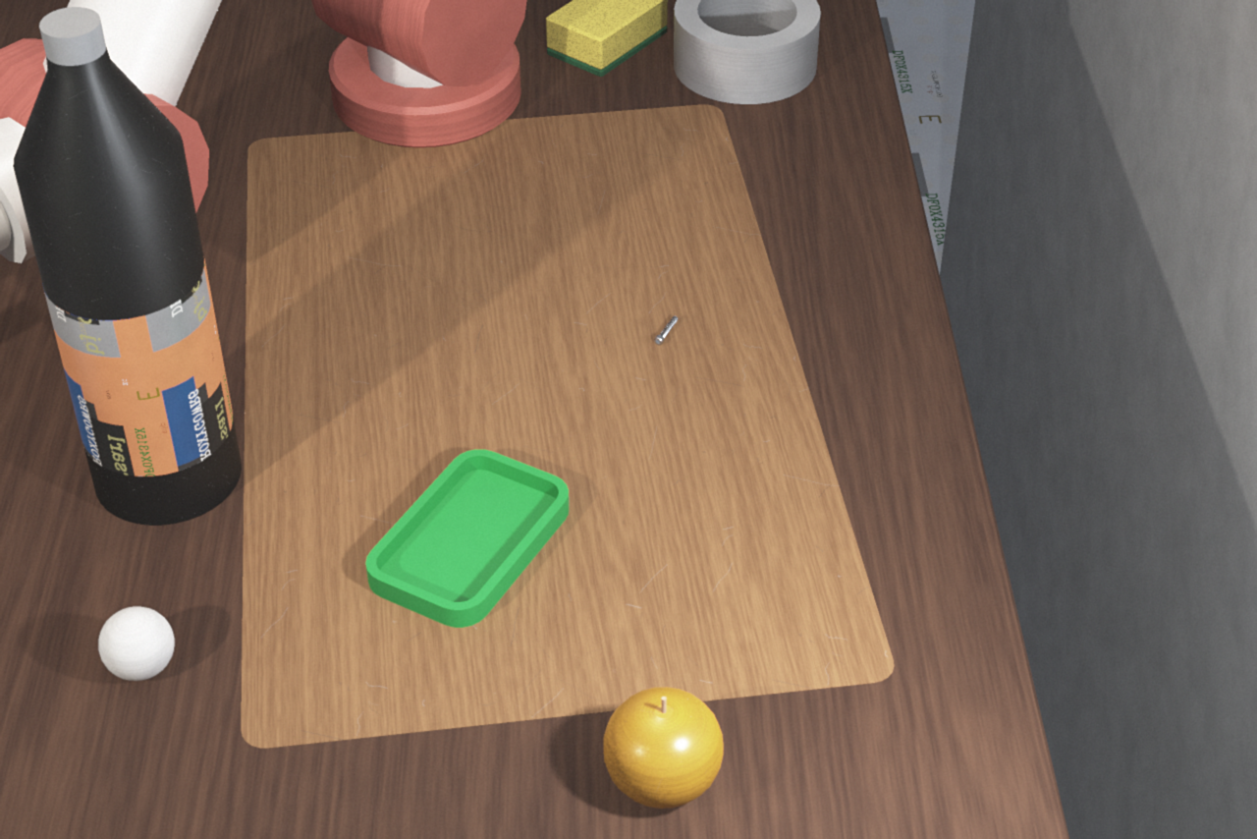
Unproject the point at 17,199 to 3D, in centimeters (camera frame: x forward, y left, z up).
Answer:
(118.0, 36.5, 13.1)

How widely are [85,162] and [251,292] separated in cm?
32.8

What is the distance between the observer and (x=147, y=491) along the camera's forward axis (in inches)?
45.05

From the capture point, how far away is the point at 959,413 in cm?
123.5

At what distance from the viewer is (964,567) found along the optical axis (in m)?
1.136

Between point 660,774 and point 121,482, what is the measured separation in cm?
37.8

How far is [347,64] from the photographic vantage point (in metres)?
1.474

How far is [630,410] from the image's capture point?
1237mm

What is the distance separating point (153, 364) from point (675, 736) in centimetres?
35.6

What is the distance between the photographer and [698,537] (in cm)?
115.4

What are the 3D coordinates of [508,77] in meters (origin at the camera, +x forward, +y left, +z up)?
(1.463, 0.089, 0.253)

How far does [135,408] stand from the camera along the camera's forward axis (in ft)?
3.612

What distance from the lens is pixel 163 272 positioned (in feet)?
3.456

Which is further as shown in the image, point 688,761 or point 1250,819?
point 1250,819

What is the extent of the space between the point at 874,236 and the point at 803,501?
272mm

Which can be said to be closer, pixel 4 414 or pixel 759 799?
pixel 759 799

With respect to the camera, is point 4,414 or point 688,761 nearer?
point 688,761
